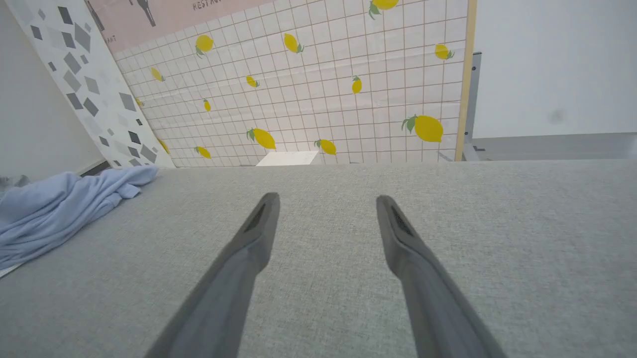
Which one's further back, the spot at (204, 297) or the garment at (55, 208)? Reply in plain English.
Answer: The garment at (55, 208), it's more distant.
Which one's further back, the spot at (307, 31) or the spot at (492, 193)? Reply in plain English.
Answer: The spot at (307, 31), it's more distant.
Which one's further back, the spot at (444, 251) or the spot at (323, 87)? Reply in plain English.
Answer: The spot at (323, 87), it's more distant.
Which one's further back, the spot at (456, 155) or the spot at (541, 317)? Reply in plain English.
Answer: The spot at (456, 155), it's more distant.
